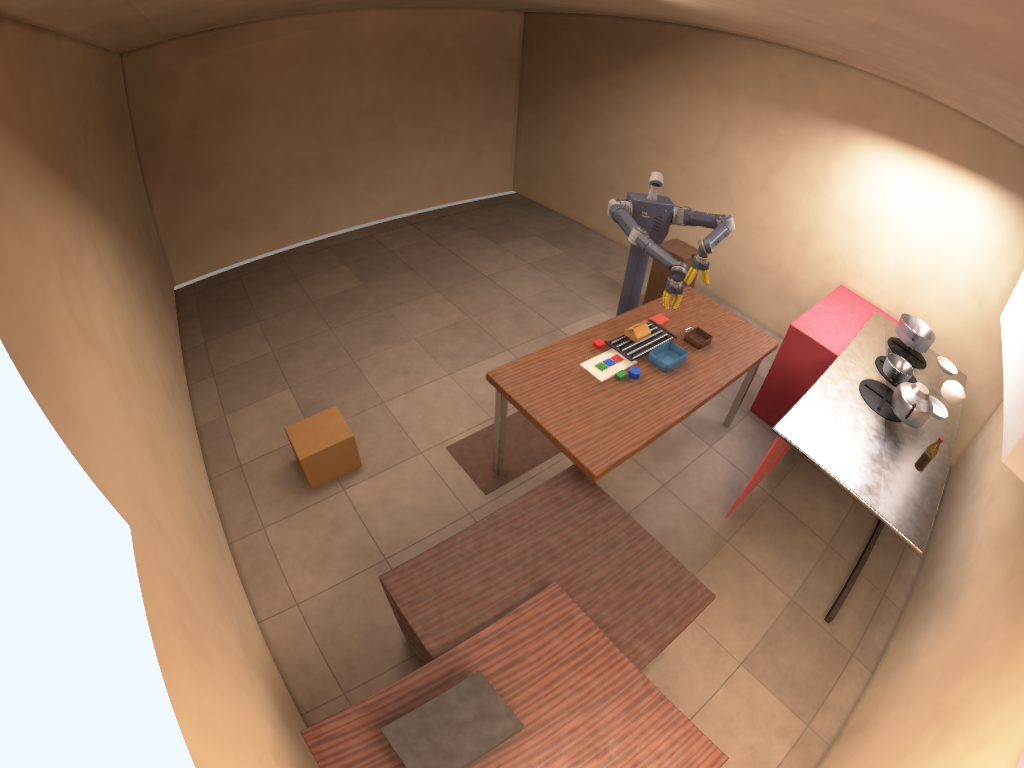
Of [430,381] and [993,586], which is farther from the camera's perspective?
[430,381]

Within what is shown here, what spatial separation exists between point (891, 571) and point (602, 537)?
2344mm

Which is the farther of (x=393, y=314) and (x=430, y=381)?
(x=393, y=314)

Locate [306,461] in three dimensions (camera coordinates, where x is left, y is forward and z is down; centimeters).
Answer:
(117.3, 252.2, 44.2)

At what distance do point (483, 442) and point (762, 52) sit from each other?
4.118 metres

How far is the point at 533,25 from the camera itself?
500.2cm

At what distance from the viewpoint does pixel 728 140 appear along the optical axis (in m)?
3.835

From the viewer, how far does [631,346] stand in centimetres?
252.6

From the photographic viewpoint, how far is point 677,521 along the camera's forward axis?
8.752ft

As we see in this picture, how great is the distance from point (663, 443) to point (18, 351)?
10.899ft

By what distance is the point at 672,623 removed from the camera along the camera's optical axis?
1.523 meters

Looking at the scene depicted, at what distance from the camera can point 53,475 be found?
0.666 m

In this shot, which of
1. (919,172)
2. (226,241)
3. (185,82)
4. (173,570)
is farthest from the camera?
(226,241)

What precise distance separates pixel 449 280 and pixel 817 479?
3.723 metres

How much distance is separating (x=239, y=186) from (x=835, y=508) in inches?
247.97

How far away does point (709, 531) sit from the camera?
2.613 metres

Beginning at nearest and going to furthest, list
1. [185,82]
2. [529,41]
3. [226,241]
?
[185,82]
[226,241]
[529,41]

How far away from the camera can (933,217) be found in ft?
8.373

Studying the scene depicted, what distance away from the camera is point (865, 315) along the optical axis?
3.123 metres

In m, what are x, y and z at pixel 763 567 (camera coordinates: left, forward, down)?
(-1.494, 2.414, 1.090)

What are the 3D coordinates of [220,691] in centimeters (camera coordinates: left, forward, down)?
(87.4, 102.9, 92.2)

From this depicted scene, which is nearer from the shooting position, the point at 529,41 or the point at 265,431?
the point at 265,431

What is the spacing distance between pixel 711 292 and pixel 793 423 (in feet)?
9.820
